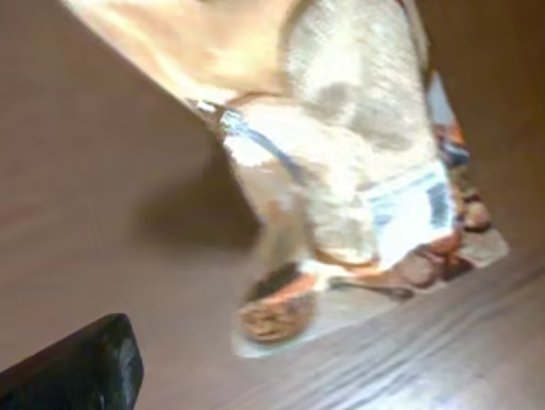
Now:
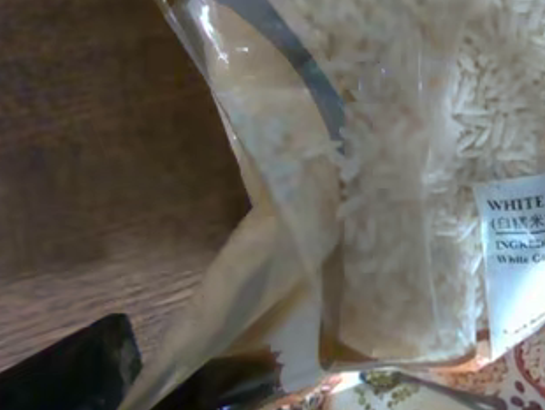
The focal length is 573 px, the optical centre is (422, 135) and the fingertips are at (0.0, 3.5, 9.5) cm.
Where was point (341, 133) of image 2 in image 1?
[302, 180]
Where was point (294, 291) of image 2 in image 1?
[294, 242]
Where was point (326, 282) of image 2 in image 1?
[305, 236]
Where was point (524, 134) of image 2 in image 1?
[378, 168]
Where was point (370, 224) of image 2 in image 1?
[320, 213]
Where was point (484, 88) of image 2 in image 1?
[357, 152]
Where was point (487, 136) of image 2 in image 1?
[362, 172]
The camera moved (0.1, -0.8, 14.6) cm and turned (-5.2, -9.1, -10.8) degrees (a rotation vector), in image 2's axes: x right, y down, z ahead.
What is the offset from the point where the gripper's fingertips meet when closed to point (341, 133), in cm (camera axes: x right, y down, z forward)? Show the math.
Same point in image 1: (302, 180)
Lens distortion: small
Corrected for the turn = (302, 180) rotated by (5.2, 9.1, 10.8) degrees = (393, 113)
Parallax in x = 393 − 341 = 52 px
Pixels from centre = 393 − 422 = -29 px
Depth = (focal length × move right − pixels from centre × move ahead) / parallax = (573 × 0.1 − (-29) × 14.6) / 52 = (57.3 − (-423.4)) / 52 = 480.7 / 52 = 9.2 cm
Right of the camera = (x − centre x) × depth / focal length = (341 − 422) × 9.2 / 573 = -1.3 cm
Down from the camera = (y − centre y) × depth / focal length = (133 − 135) × 9.2 / 573 = 0.0 cm
From the fingertips = (right, down, depth) − fingertips = (-1.3, 0.0, 9.2) − (0.0, 3.5, 9.5) = (-1.3, -3.5, -0.3) cm
Between the fingers? no
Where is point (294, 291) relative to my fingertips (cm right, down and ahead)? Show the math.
Same point in image 1: (294, 242)
Lens distortion: small
Corrected for the turn = (294, 242) rotated by (5.2, 9.1, 10.8) degrees = (375, 171)
Parallax in y = 171 − 291 = -120 px
Pixels from centre = 171 − 135 = 36 px
Depth = (focal length × move down − pixels from centre × move ahead) / parallax = (573 × (-0.8) − 36 × 14.6) / (-120) = (-458.4 − 525.6) / (-120) = -984 / (-120) = 8.2 cm
Right of the camera = (x − centre x) × depth / focal length = (294 − 422) × 8.2 / 573 = -1.8 cm
Down from the camera = (y − centre y) × depth / focal length = (291 − 135) × 8.2 / 573 = 2.2 cm
From the fingertips = (right, down, depth) − fingertips = (-1.8, 2.2, 8.2) − (0.0, 3.5, 9.5) = (-1.8, -1.3, -1.3) cm
Between the fingers? maybe
